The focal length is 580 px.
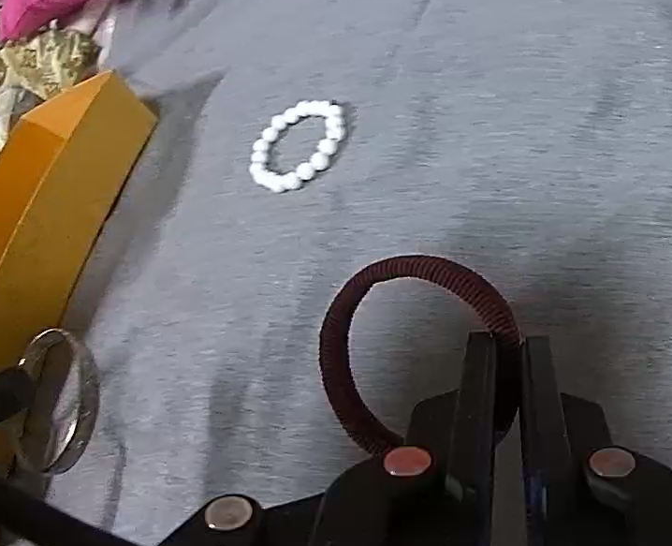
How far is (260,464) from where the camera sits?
0.23 metres

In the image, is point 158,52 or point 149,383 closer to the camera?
point 149,383

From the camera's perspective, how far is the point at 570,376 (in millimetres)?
179

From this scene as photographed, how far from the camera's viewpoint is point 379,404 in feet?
0.70

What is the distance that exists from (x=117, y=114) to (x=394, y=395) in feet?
1.09

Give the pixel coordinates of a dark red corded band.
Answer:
(378, 288)

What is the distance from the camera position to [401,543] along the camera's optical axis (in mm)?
69

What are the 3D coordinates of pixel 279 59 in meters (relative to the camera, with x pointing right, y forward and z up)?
(-0.048, 0.408, 0.155)

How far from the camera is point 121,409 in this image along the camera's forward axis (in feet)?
0.97

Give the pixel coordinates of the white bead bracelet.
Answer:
(300, 145)

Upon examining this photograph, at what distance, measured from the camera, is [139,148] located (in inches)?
17.50

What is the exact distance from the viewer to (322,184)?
296 mm

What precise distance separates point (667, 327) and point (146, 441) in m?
0.24

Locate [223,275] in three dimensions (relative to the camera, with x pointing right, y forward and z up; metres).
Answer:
(-0.060, 0.303, -0.002)

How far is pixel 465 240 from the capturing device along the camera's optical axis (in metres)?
0.23

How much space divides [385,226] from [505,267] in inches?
2.51

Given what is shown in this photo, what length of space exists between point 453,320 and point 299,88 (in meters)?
0.22

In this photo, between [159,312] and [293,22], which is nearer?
[159,312]

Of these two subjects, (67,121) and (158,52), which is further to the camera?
(158,52)
